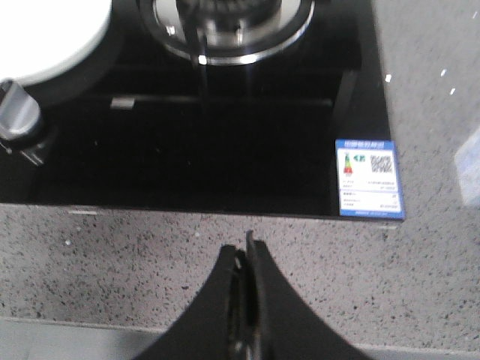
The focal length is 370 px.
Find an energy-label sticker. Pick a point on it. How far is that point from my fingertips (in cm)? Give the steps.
Where the fingertips would meet: at (247, 272), depth ≈ 11.7 cm
Energy-label sticker: at (368, 178), depth ≈ 29.2 cm
Ahead = object depth - fingertip depth = 29.2 - 11.7 = 17.5 cm
Right of the fingertips ≈ 10.0 cm
Down from the fingertips ≈ -2.7 cm
Distance = √(ahead² + right² + down²) = √(17.5² + 10.0² + (-2.7)²) = 20.3 cm
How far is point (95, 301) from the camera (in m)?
0.266
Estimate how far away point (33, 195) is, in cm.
30.2
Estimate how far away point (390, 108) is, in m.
0.327
